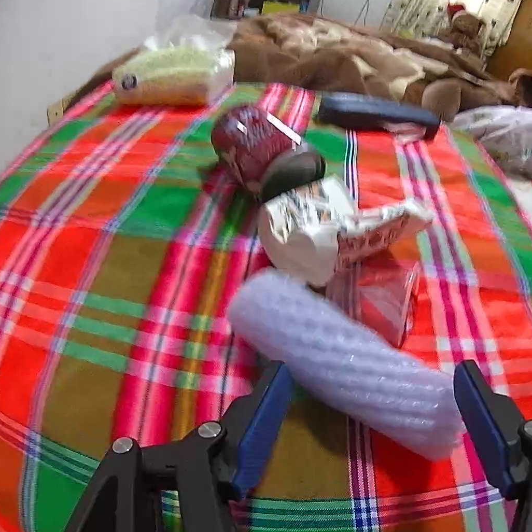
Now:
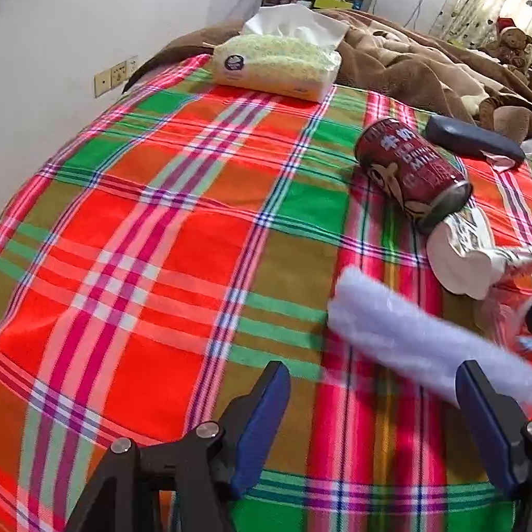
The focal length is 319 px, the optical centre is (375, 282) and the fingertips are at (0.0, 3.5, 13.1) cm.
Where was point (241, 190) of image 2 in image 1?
[104, 202]
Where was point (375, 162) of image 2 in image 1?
[222, 150]
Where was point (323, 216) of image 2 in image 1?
[168, 214]
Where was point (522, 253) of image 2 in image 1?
[367, 219]
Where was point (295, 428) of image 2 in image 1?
[102, 414]
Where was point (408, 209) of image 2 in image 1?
[252, 192]
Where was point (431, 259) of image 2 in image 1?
[264, 243]
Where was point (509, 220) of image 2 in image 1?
[402, 191]
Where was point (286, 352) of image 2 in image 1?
[104, 345]
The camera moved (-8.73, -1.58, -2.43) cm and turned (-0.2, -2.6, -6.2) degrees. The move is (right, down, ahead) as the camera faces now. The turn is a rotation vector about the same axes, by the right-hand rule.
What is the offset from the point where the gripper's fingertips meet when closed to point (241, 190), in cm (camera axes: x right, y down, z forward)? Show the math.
Same point in image 1: (104, 202)
Lens distortion: too large to triangulate
Estimated depth ≈ 19.0 cm
Right of the camera ≈ -8.8 cm
Down from the camera ≈ -6.0 cm
Offset = (right, down, depth) - fingertips = (-8.8, -6.0, 19.0) - (0.0, 3.5, 13.1) = (-8.8, -9.5, 5.9) cm
Would closing now pinch that exact spot? no
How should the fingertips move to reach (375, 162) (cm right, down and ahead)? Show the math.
Same point in image 1: (222, 150)
Lens distortion: too large to triangulate
Estimated depth ≈ 21.9 cm
Right of the camera ≈ 0.0 cm
Down from the camera ≈ -8.7 cm
Offset = (right, down, depth) - fingertips = (0.0, -8.7, 21.9) - (0.0, 3.5, 13.1) = (0.0, -12.2, 8.8) cm
Would closing now pinch that exact spot? no
